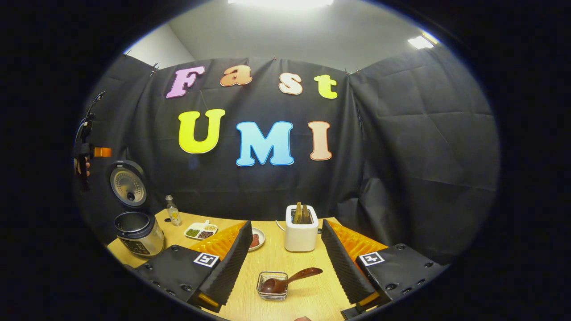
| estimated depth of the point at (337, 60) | 1123 millimetres. |
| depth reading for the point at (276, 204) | 932 millimetres. |
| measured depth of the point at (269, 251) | 474 millimetres. |
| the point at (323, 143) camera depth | 985 millimetres. |
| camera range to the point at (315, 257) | 426 millimetres. |
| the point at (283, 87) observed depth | 938 millimetres. |
